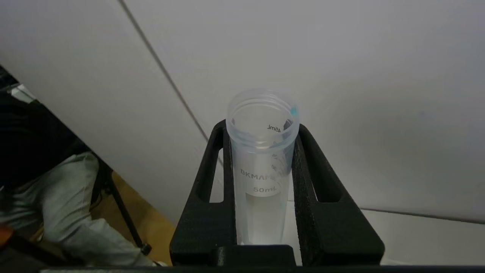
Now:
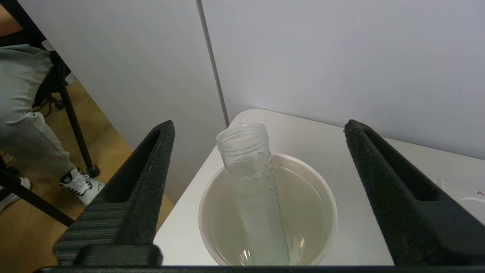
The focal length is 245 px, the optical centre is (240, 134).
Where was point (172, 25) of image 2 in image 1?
[194, 154]
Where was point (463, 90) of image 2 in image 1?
[395, 179]
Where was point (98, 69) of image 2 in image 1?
[144, 178]
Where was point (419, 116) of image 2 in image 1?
[378, 195]
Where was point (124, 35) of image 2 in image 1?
[161, 159]
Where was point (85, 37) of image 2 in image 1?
[133, 161]
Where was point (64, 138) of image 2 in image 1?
[116, 221]
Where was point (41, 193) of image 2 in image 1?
out of view
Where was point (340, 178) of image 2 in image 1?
hidden
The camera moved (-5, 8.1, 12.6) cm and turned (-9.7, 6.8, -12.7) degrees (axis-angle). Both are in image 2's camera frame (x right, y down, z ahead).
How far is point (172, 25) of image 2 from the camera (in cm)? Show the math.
In image 1: (194, 154)
Lens distortion: small
Without the rotation = (194, 154) rotated by (9.7, -6.8, 12.7) degrees = (164, 98)
Disparity in y = 98 − 25 = 73 px
Pixels from centre = 98 − 134 = -36 px
Depth = (focal length × move down − pixels from centre × move ahead) / disparity = (245 × 8.1 − (-36) × 12.6) / 73 = (1984.5 − (-453.6)) / 73 = 2438.1 / 73 = 33.4 cm
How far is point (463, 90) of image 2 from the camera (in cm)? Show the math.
In image 1: (395, 179)
Lens distortion: small
Without the rotation = (395, 179) rotated by (9.7, -6.8, 12.7) degrees = (346, 163)
Disparity in x = 346 − 463 = -117 px
Pixels from centre = 346 − 240 = 106 px
Depth = (focal length × move right − pixels from centre × move ahead) / disparity = (245 × (-5) − 106 × 12.6) / (-117) = (-1225 − 1335.6) / (-117) = -2560.6 / (-117) = 21.9 cm
